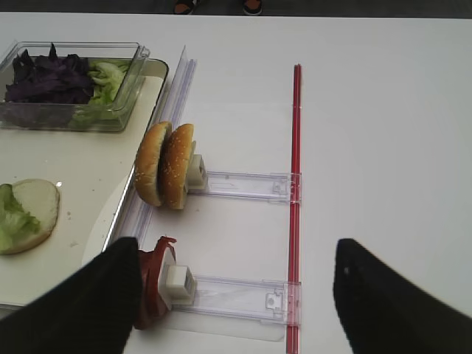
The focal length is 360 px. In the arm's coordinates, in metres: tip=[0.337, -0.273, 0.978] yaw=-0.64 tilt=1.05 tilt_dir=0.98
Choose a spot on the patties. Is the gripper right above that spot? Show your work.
Patties: at (151, 283)
Going straight down, the gripper lands: below the image
Error right in the image ≈ -0.082 m
Error up in the image ≈ 0.058 m
Image right, in the arm's axes = (cos(yaw), sin(yaw)) = (cos(-0.64), sin(-0.64)) = (0.802, -0.597)
Image up, in the arm's axes = (-sin(yaw), cos(yaw)) = (0.597, 0.802)
Move = error right × image right + error up × image up = -0.082 × (0.802, -0.597) + 0.058 × (0.597, 0.802) = (-0.031, 0.095) m
Target = tip + move = (0.337, -0.273) + (-0.031, 0.095) = (0.306, -0.178) m
Distance to move = √((-0.031)² + 0.095²) = 0.100 m
Lined up (within 0.02 m)? 0.100 ≥ 0.02, so no
